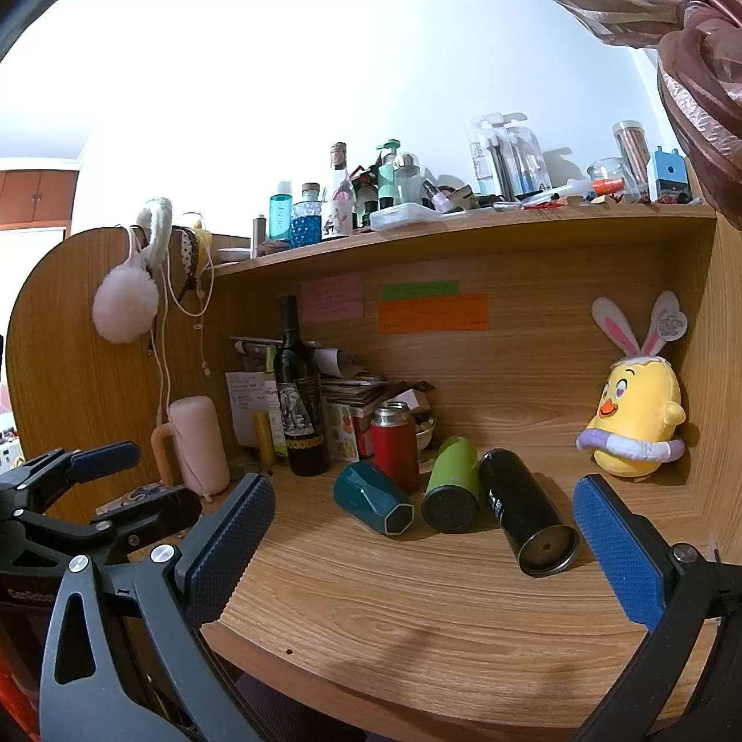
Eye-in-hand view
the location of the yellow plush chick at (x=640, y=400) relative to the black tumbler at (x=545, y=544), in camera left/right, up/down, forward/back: 17.5 cm to the right, 12.9 cm up and 11.2 cm forward
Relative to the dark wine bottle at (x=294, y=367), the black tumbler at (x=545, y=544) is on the right in the image.
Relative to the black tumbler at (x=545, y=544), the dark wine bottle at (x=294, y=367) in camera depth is farther.
